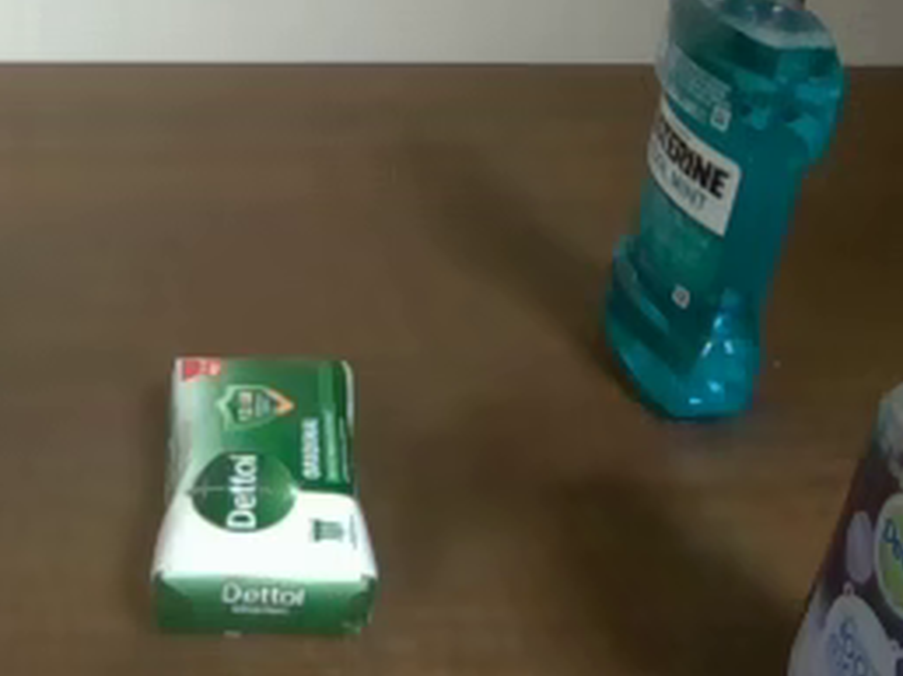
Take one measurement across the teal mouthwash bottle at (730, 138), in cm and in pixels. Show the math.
Physical span ≈ 5.1 cm
Opposite edges: (655, 122), (819, 157)
Apparent span = √((819 - 655)² + (157 - 122)²) = 168 px
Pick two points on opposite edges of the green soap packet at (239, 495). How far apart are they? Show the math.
Physical span ≈ 4.9 cm
Opposite edges: (169, 495), (355, 495)
Apparent span = 355 - 169 = 186 px
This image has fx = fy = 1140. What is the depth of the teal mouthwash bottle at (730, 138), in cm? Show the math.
Depth = focal length · physical span / apparent span = 1140 · 5.1 / 168 = 34.6 cm
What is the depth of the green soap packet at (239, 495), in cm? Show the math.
Depth = focal length · physical span / apparent span = 1140 · 4.9 / 186 = 30.0 cm
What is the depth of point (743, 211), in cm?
35.0
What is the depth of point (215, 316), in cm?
42.2
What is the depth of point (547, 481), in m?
0.352
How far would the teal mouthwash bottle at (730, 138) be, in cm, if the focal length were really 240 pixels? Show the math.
Depth = focal length · physical span / apparent span = 240 · 5.1 / 168 = 7.3 cm
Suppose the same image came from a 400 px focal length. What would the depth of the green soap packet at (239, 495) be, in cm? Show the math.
Depth = focal length · physical span / apparent span = 400 · 4.9 / 186 = 10.5 cm
